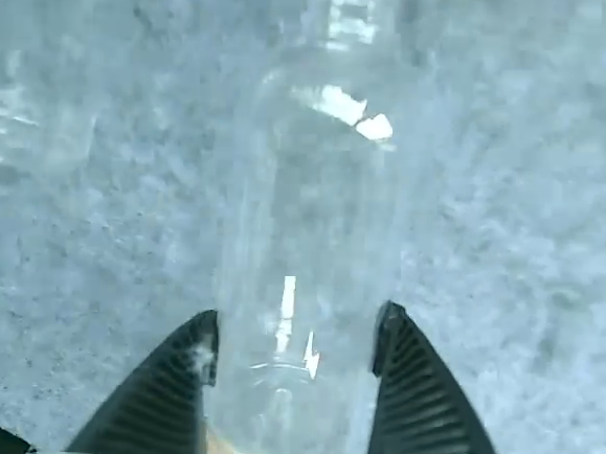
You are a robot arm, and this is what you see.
Between the spot at (x=159, y=327) and the spot at (x=574, y=72), the greater distance from the camera belongs to the spot at (x=159, y=327).
In camera coordinates, the spot at (x=309, y=70) has a depth of 14 centimeters.
The real-world distance between the spot at (x=130, y=8) and the spot at (x=459, y=365) is approximately 16 centimeters.
In camera coordinates, the spot at (x=130, y=8) has a depth of 14 centimeters.
As the crow flies, the spot at (x=2, y=353) to the spot at (x=574, y=72) is 22 centimeters.
The range from the camera to the spot at (x=292, y=8) is 13 centimeters.
